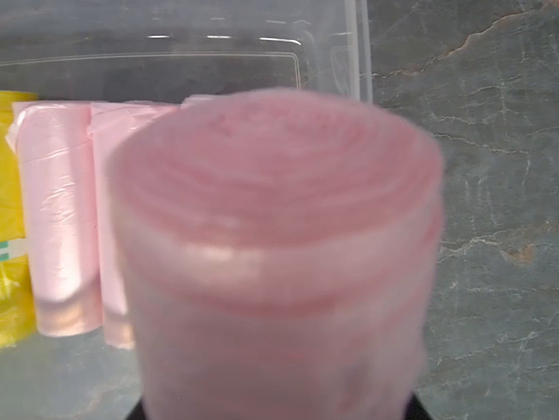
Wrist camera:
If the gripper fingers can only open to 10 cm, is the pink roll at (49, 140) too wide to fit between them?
no
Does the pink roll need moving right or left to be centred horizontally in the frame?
right
